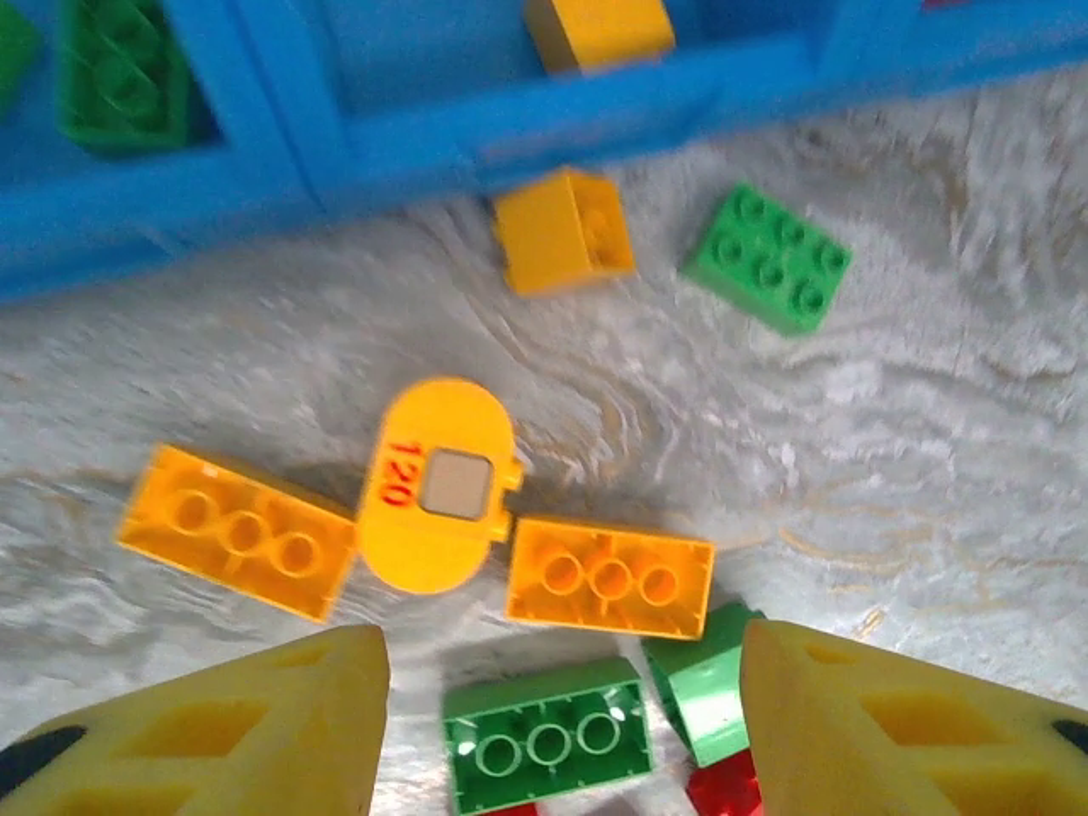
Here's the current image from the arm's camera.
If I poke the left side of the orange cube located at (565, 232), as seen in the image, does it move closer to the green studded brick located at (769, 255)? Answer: yes
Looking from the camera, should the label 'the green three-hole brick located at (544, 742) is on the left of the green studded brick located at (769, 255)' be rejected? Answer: no
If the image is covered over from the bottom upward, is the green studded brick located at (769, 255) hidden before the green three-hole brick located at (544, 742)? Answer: no
